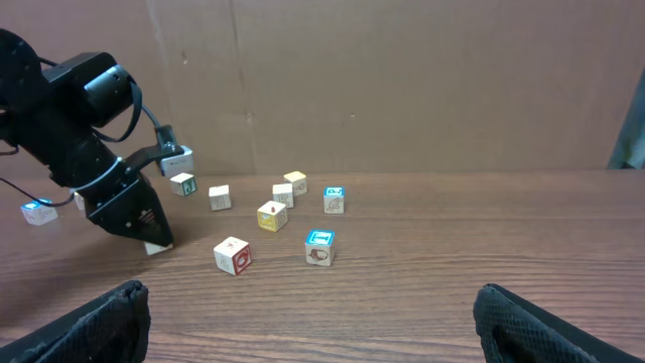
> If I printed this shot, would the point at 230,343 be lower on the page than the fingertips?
yes
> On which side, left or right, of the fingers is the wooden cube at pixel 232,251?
left
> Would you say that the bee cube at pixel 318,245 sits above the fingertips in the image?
yes
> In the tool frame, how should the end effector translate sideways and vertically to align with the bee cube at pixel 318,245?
left 0.2 centimeters, down 15.7 centimeters
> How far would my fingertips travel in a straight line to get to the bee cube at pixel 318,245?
29.1 centimeters
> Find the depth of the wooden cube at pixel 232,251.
37.8 centimeters
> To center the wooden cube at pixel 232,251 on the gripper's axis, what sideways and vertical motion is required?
left 10.3 centimeters, down 16.1 centimeters
